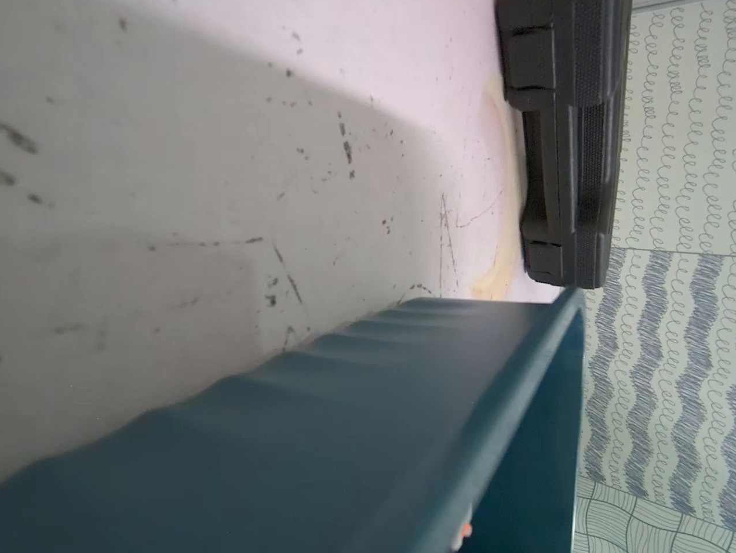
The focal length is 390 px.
What left-right and up-down translation of the end effector aligns it with the black case at (578, 94), leaving depth alone, in cm?
That's 11.7 cm right and 6.2 cm up.
What's the approach distance from the fingertips to the black case at (578, 94), in cm?
I'd say 18.1 cm.
